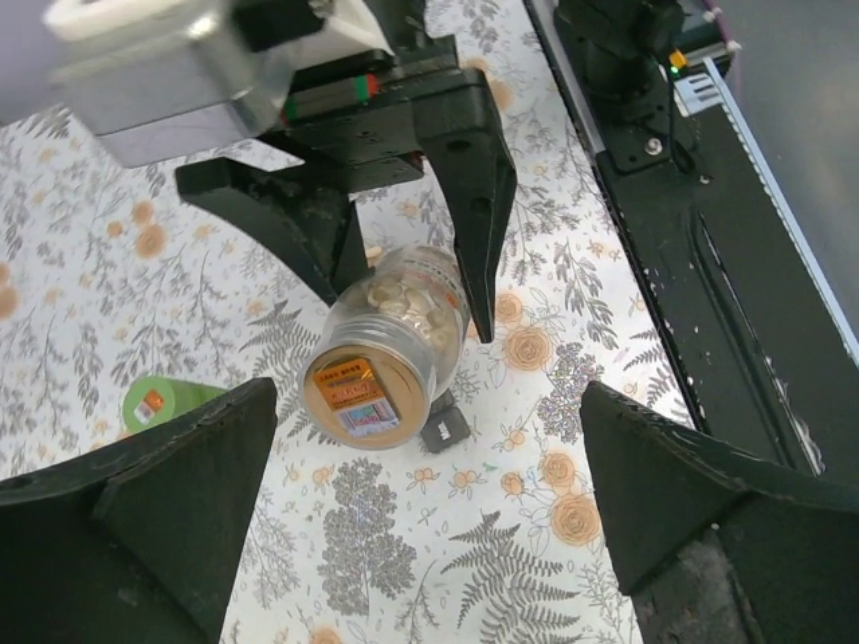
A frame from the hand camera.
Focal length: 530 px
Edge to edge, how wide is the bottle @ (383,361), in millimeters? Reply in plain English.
The bottle @ (383,361) has a width of 49 millimeters.
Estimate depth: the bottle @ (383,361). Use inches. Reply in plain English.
The bottle @ (383,361) has a depth from the camera of 6.0 inches.
